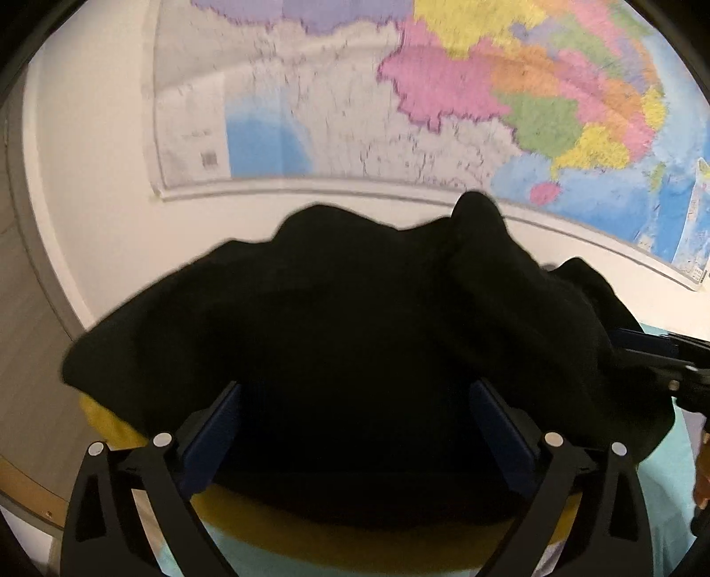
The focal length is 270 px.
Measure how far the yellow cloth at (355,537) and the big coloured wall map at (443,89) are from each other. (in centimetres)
33.4 centimetres
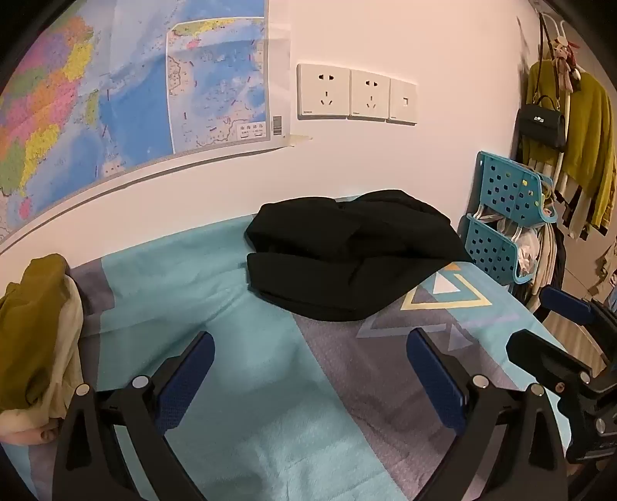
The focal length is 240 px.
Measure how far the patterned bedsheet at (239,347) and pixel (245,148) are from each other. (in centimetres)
25.3 centimetres
